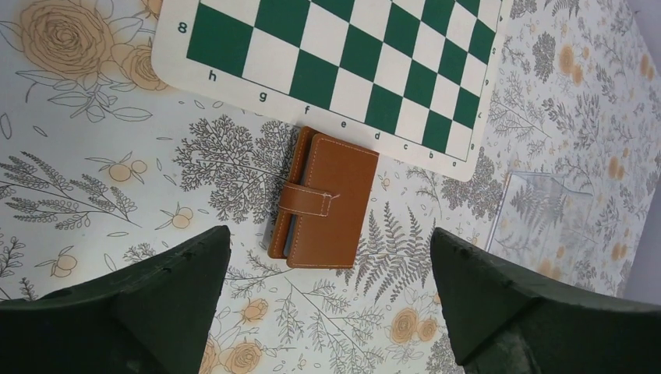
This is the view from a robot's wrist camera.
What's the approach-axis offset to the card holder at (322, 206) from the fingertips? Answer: 7.6 cm
